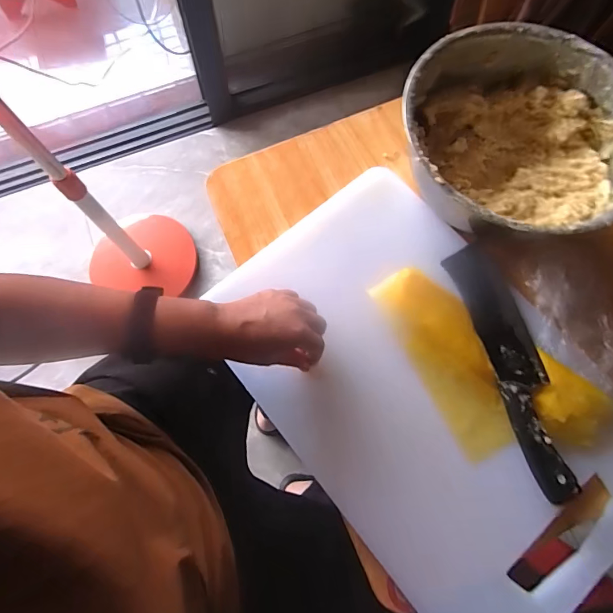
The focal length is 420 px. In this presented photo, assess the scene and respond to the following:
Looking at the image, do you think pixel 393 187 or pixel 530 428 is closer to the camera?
pixel 530 428

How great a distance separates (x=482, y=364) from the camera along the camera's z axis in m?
0.480

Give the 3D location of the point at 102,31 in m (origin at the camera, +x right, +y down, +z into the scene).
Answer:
(-0.689, -0.932, 1.307)

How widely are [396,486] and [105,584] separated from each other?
326 mm

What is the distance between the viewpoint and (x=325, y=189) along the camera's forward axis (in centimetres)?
55.3

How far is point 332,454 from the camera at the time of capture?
46.7 centimetres

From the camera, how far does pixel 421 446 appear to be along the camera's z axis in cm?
47.1

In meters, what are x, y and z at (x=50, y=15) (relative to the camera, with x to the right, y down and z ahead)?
(-0.848, -0.967, 1.270)

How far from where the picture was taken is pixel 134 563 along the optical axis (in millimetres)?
228

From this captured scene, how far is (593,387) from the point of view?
477 mm

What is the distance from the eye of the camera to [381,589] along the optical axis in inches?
17.52

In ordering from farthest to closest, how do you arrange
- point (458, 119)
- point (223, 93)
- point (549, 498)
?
point (223, 93) → point (458, 119) → point (549, 498)

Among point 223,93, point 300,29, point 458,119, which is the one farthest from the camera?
point 300,29

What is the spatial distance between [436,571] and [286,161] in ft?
1.640

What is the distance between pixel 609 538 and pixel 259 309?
428 mm

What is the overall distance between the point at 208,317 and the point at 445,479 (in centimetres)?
30.6

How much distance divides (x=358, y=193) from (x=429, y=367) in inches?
9.13

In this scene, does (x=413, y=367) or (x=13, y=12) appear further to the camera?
(x=13, y=12)

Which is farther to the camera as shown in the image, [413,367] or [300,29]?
[300,29]

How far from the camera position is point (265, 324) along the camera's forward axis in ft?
1.324

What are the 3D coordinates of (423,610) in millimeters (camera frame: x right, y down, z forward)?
(113, 294, 435)

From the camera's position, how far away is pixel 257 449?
0.949m

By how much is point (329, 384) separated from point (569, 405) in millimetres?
259
